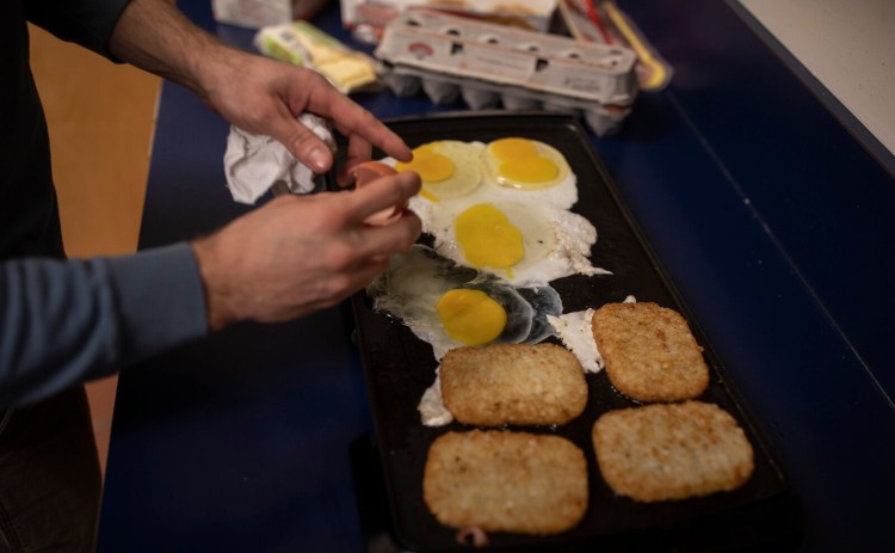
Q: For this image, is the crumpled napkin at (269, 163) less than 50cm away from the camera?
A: no
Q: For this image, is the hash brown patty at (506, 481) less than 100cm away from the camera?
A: yes
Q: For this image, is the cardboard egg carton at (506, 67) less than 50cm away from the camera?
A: no
